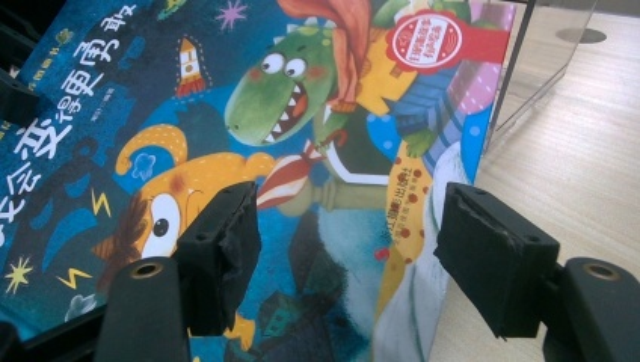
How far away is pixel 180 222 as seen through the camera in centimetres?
13.9

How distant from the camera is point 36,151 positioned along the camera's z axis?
7.37 inches

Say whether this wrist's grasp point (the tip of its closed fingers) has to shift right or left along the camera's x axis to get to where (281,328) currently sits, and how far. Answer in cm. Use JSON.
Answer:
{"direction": "left", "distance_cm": 2.0}

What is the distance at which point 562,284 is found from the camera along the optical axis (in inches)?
2.41

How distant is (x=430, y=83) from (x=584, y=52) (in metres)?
0.326

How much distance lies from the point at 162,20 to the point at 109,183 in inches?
4.07

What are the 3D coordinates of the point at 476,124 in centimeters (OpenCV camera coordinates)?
(5.1, -1.8, 10.7)

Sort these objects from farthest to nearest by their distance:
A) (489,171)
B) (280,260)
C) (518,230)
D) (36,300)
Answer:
1. (489,171)
2. (36,300)
3. (280,260)
4. (518,230)

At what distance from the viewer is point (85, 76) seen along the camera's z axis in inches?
7.84

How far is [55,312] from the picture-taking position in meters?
0.145

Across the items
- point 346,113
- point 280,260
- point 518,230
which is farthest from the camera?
point 346,113

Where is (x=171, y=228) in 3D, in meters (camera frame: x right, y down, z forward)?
(-0.063, 0.020, 0.140)

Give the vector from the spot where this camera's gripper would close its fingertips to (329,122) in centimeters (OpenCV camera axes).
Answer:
(-0.5, -3.0, 1.8)

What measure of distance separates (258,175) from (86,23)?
188 mm

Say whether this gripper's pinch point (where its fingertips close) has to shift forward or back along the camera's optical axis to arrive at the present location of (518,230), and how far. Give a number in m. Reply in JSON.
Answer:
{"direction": "back", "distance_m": 0.044}

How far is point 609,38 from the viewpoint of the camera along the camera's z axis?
34.6 cm

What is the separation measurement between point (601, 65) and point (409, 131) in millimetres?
318

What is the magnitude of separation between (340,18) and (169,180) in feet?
0.367

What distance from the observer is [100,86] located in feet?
0.628

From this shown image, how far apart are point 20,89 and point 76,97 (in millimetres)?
27

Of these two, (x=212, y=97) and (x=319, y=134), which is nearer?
(x=319, y=134)

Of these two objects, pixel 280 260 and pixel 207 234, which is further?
pixel 280 260

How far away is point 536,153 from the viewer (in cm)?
22.7

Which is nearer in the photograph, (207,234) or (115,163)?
(207,234)

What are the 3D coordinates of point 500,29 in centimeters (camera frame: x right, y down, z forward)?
(7.4, -6.2, 13.4)

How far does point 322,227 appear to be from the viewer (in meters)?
0.114

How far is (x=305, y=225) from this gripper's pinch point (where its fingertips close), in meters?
0.016
